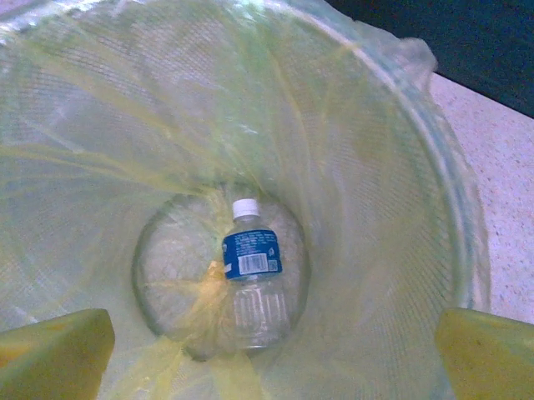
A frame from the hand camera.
**Give me the fingertip distance to the blue-labelled bottle at pixel (252, 279). Tell me briefly.**
I estimate 25.3 cm.

